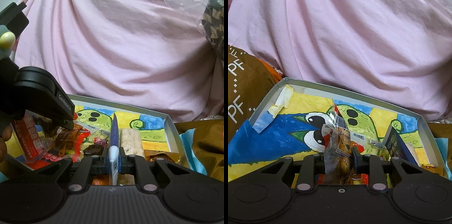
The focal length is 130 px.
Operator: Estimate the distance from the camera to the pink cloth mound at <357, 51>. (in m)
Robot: 0.255 m
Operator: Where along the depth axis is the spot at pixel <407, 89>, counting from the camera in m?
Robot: 0.288 m
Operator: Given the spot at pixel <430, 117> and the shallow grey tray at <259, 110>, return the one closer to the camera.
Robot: the shallow grey tray at <259, 110>
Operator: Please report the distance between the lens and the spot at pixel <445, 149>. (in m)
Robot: 0.205 m
